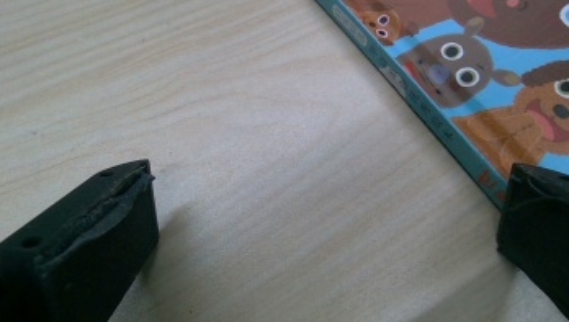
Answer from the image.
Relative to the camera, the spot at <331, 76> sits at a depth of 0.12 meters.
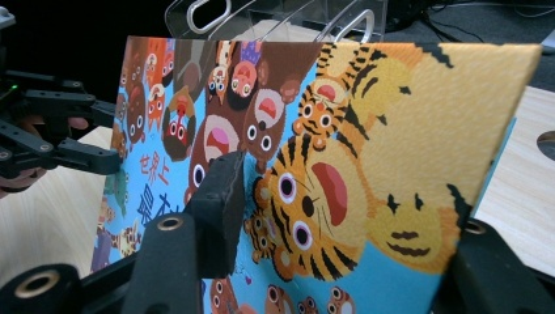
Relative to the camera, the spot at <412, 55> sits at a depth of 0.06 meters.
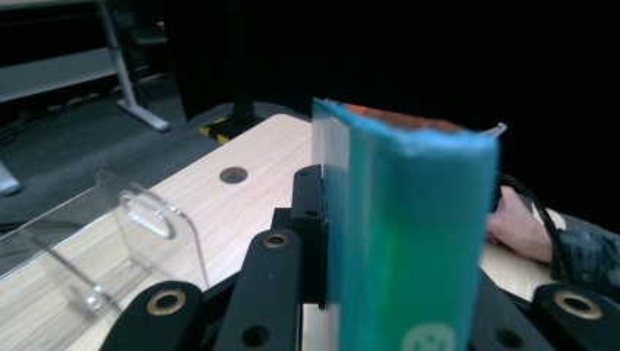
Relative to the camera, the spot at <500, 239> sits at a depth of 0.45 meters.
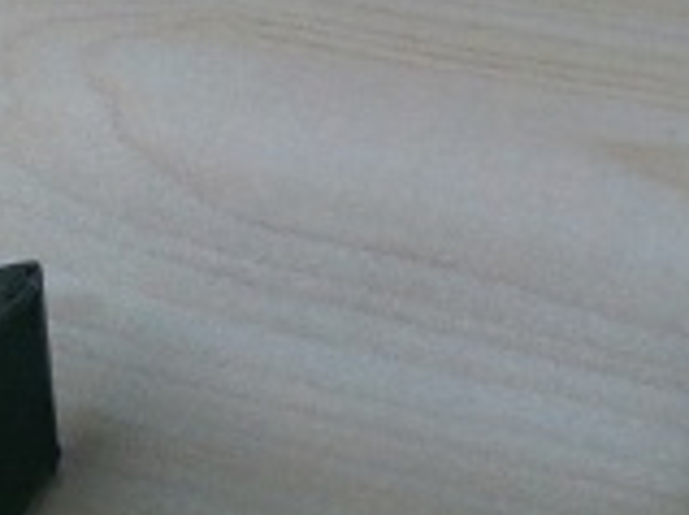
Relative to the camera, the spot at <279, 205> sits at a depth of 0.12 meters.
